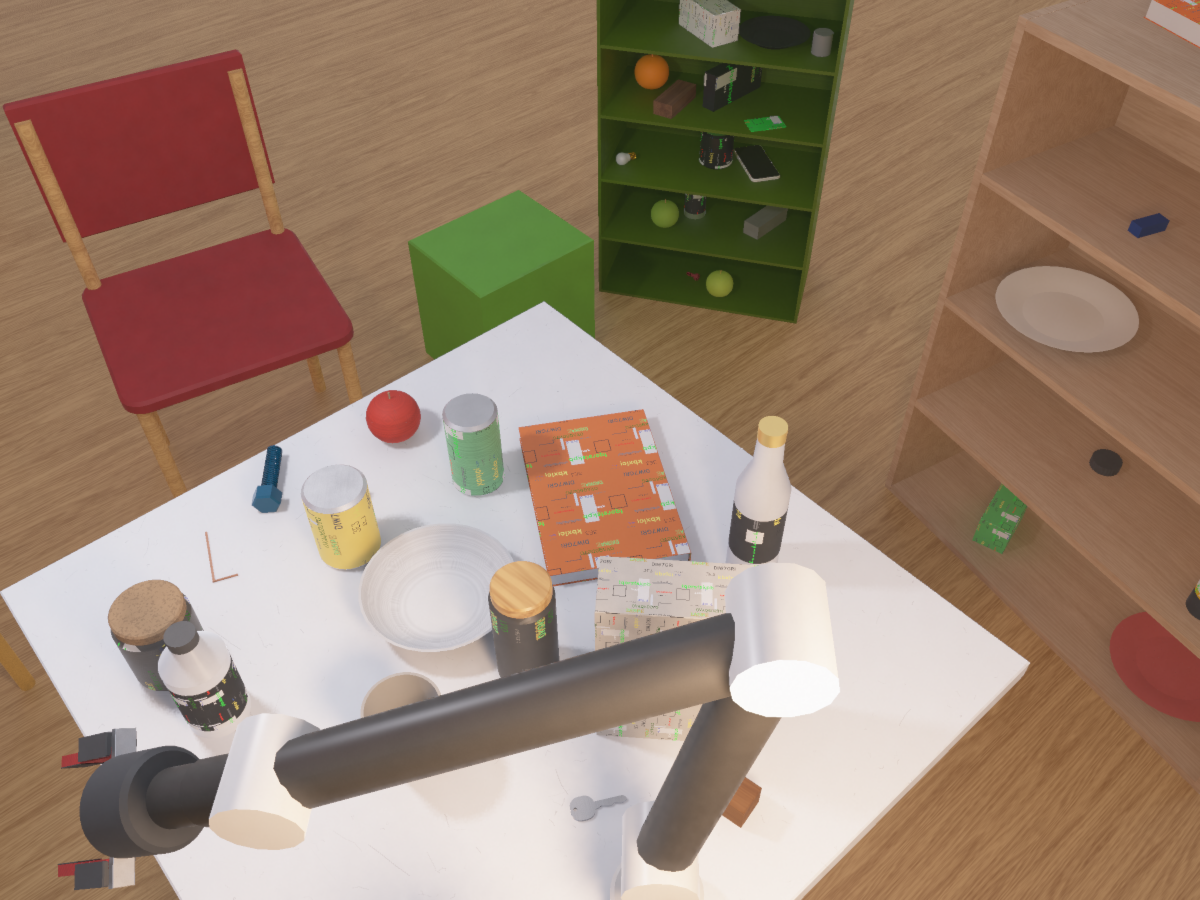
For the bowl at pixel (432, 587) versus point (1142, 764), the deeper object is point (1142, 764).
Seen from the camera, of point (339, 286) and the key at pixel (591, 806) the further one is point (339, 286).
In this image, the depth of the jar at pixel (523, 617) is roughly 1.02 meters.
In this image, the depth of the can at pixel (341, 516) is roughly 1.17 meters.
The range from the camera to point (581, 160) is 3.29 meters.
